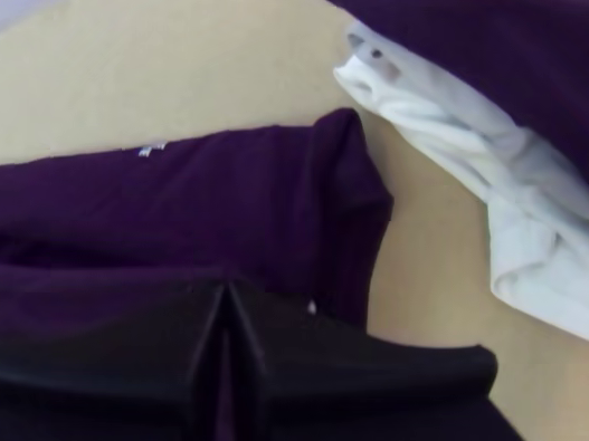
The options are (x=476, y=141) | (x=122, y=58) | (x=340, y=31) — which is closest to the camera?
(x=476, y=141)

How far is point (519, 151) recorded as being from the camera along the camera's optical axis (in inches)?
6.57

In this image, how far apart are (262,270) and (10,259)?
0.731 ft

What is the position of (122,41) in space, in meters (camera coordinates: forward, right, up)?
(0.279, -0.144, 0.154)

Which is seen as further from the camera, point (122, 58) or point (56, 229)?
point (122, 58)

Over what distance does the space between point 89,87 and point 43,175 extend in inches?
3.69

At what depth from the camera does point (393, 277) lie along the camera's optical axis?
0.720ft

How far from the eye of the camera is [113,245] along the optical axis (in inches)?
8.04

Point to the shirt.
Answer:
(28,294)

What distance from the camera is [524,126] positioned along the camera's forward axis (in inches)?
6.18

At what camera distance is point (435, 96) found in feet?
0.596

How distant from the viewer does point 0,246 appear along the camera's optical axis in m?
0.253

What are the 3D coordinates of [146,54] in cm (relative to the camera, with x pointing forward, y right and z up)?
(27.2, -11.6, 13.4)

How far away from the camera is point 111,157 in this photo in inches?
8.66

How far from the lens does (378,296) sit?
220mm

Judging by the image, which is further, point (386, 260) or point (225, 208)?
point (386, 260)

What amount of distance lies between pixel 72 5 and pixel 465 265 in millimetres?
422

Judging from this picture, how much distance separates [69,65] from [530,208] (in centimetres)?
37.5
